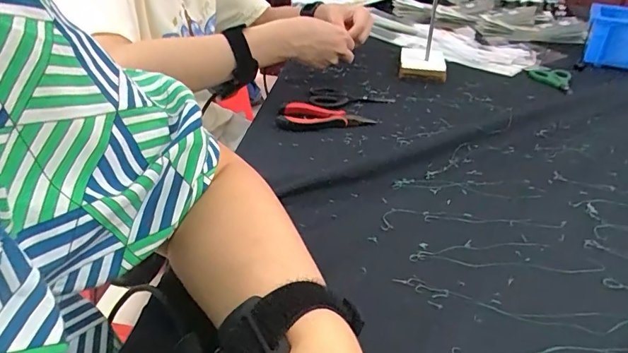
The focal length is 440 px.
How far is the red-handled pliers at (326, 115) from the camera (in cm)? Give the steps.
Opposite edges: (278, 121), (377, 122)
Real span across the line of sight ≈ 12.3 cm
Span in the image = √((377 - 278)² + (122 - 121)²) = 99 px
Distance from the camera = focal length · real span / span in the image = 440 · 12.3 / 99 = 54.7 cm
